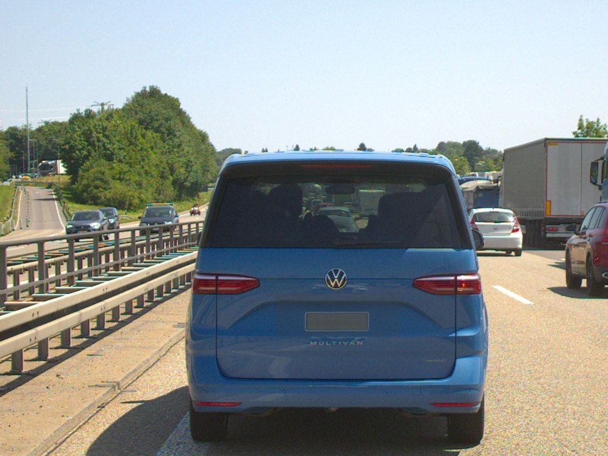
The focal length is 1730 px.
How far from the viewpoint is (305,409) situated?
1025 centimetres

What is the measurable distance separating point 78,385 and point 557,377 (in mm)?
4314

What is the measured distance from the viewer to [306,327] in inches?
406

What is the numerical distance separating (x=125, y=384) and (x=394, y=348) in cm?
431

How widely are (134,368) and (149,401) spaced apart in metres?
1.83

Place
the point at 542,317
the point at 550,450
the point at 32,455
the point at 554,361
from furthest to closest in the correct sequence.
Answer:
1. the point at 542,317
2. the point at 554,361
3. the point at 550,450
4. the point at 32,455

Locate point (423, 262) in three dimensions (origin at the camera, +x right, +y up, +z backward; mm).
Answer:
(711, -202, -10311)

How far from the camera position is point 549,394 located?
46.4 feet

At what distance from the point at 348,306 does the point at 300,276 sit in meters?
0.34

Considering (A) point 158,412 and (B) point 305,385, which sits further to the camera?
(A) point 158,412

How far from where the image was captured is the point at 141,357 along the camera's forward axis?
1665 cm

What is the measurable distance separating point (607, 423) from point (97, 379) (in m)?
4.56

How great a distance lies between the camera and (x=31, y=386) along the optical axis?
13983 millimetres

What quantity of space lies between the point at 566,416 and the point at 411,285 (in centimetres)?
283

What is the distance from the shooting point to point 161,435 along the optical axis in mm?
11622

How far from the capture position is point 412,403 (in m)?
10.2

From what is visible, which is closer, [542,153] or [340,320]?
[340,320]

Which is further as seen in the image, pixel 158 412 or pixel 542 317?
pixel 542 317

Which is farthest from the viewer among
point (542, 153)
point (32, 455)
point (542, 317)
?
point (542, 153)

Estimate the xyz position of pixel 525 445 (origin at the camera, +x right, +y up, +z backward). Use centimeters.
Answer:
(143, -139, -1116)

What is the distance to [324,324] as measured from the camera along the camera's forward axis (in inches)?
409

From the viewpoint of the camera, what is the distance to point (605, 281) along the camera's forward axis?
29528mm

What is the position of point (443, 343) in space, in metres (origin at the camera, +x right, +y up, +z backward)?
(0.83, -0.68, -10.29)
